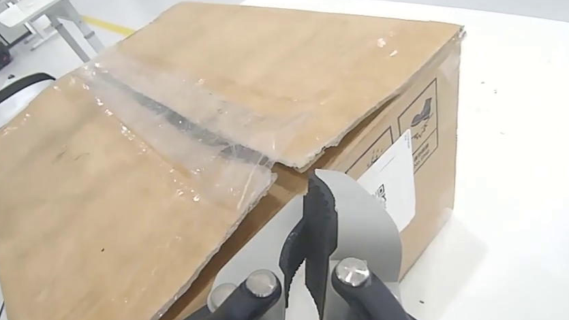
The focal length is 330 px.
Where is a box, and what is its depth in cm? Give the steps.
Location: (155, 158)
Edge pixels: (5, 309), (460, 36)
Span in pixels = sqrt((460 - 5)^2 + (309 - 36)^2) = 531 px
Physical span: about 24.5 cm
Distance = focal length * physical span / span in pixels = 330 * 24.5 / 531 = 15.2 cm
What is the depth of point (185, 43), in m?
0.237
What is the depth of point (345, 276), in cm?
8.6
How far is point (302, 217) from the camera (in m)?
0.113
